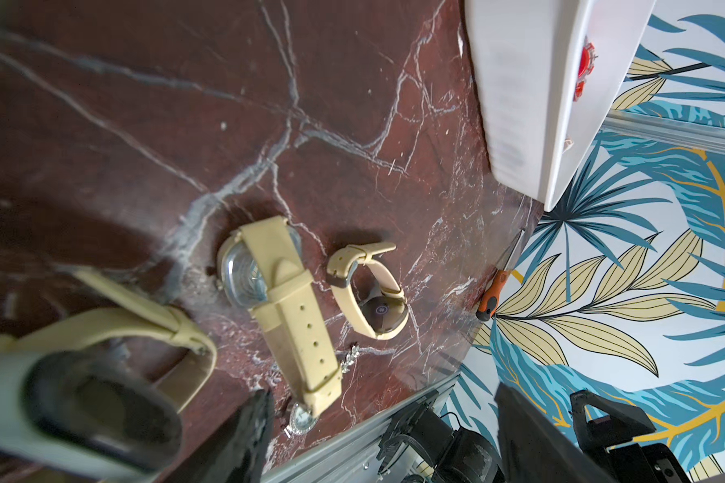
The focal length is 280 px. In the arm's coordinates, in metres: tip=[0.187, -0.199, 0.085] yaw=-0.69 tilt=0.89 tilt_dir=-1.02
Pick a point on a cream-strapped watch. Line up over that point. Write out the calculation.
Cream-strapped watch: pixel (378, 319)
Spot straight below the gripper: (331, 347)
Error right in the picture: about 0.049 m
Error up in the picture: about -0.057 m (measured in the arm's xy plane; from this camera angle, the point appears above the landing spot)
Picture right, in the arm's axes = (cos(yaw), sin(yaw)) = (cos(-0.69), sin(-0.69)) = (0.771, -0.637)
Picture up, in the arm's axes = (-sin(yaw), cos(yaw)) = (0.637, 0.771)
Move = error right * picture right + error up * picture up = 0.049 * (0.771, -0.637) + (-0.057) * (0.637, 0.771) = (0.001, -0.075) m
New position = tip + move = (0.187, -0.199) + (0.001, -0.075) = (0.188, -0.274) m
Distance to move = sqrt(0.001^2 + (-0.075)^2) = 0.075 m
Already lined up (within 0.02 m)? 0.075 >= 0.02, so no
